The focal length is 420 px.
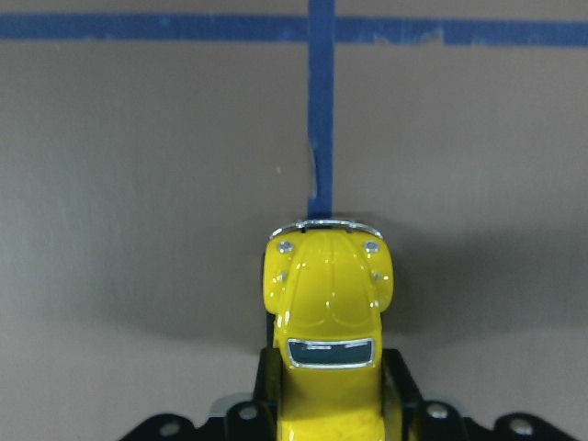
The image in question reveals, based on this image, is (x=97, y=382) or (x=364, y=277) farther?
(x=97, y=382)

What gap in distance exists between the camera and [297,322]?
139mm

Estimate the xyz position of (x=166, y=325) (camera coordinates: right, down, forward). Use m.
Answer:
(-0.051, 0.041, 0.165)

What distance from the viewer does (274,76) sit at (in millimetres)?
154

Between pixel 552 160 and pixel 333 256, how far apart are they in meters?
0.095

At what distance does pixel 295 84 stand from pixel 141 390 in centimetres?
13.3

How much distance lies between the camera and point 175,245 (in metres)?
0.161

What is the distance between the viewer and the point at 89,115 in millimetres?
153

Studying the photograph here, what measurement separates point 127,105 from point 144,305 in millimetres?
75

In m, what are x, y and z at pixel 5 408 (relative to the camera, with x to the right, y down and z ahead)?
(-0.115, 0.074, 0.166)

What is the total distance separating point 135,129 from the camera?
154 mm

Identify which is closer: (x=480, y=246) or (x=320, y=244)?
(x=320, y=244)

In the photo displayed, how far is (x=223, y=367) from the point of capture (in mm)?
169

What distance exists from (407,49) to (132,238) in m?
0.124

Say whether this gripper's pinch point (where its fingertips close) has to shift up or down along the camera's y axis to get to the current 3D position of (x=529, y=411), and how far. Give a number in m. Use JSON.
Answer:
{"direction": "down", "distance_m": 0.023}

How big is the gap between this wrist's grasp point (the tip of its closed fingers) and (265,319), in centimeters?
3.2

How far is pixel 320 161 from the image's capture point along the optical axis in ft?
0.525

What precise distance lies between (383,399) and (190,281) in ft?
0.269

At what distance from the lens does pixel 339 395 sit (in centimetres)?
13.6

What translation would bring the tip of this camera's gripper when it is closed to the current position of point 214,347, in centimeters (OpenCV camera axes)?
(-4.5, -0.8, 0.7)

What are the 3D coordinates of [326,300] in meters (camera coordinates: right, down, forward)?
(0.009, 0.027, 0.140)

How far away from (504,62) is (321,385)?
13.3cm

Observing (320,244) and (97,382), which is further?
(97,382)

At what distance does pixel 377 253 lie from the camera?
0.491 feet

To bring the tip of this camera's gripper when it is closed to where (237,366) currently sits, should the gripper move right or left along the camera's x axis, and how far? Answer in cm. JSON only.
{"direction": "left", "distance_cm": 3.6}
